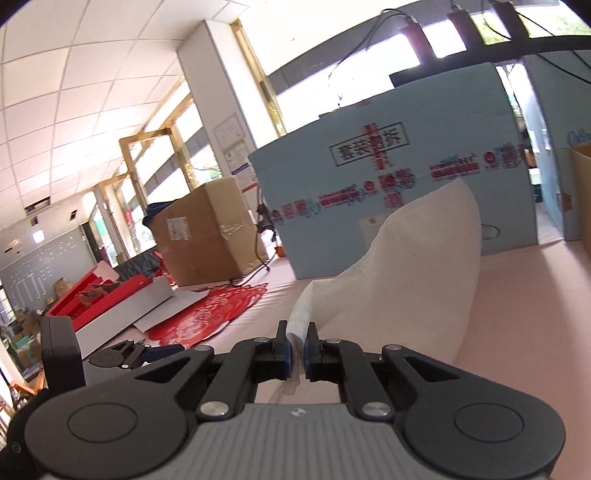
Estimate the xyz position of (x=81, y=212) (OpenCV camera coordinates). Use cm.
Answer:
(-468.5, -108.3, 459.2)

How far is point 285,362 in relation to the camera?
0.09m

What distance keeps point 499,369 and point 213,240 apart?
71.4 cm

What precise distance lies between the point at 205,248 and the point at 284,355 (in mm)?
734

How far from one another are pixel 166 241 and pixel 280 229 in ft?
1.79

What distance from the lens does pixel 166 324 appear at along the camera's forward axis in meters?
0.60

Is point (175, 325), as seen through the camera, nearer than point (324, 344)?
No

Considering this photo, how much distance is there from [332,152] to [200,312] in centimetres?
43.4

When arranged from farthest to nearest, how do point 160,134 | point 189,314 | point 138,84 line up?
point 160,134
point 138,84
point 189,314

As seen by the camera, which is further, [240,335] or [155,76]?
[155,76]

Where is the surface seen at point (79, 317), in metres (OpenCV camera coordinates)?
(-0.611, 0.155, 0.589)

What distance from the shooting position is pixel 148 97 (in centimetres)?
249.8

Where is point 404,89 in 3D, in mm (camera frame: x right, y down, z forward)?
(154, -248, 317)

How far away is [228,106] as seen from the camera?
1917mm

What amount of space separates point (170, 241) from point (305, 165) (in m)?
0.62

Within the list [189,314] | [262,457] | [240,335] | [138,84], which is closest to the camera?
[262,457]

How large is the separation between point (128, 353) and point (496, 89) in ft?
1.89

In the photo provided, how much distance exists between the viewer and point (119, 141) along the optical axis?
2.55 m

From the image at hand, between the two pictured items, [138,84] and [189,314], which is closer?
[189,314]

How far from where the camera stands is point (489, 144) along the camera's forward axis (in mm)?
285

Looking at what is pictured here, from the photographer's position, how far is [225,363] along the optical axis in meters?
0.08

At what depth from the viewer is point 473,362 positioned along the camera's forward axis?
19.8 centimetres

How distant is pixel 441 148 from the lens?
32.9 cm
